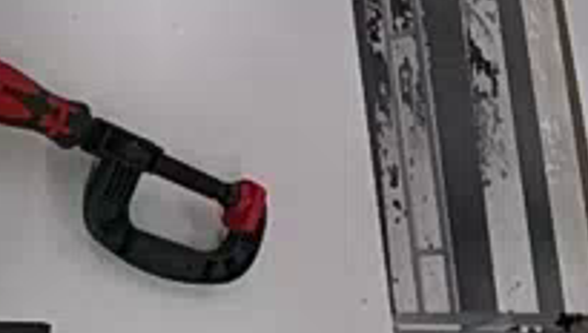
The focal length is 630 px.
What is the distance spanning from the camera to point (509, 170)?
106.28 inches

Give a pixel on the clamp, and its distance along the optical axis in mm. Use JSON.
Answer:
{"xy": [156, 251], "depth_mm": 320}

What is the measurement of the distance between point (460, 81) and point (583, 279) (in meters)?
1.420

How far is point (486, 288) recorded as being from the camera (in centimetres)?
236.2

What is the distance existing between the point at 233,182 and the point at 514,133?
267.3 cm

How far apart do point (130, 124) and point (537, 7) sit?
3422mm

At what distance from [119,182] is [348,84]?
252 millimetres

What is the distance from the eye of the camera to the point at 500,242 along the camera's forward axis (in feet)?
8.251

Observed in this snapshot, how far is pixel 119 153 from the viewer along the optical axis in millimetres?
288

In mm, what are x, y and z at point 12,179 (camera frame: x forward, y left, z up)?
(284, 130, -6)

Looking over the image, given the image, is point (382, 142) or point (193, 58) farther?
point (382, 142)

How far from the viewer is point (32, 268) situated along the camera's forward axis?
0.285 meters

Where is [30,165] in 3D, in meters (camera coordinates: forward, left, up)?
(0.291, 0.125, 0.001)

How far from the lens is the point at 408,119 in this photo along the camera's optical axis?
2088mm

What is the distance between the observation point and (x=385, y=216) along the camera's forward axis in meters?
1.913

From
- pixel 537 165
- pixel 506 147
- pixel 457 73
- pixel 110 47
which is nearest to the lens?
pixel 110 47

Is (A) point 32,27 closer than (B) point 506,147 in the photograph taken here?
Yes

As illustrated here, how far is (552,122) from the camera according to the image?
3.240 meters
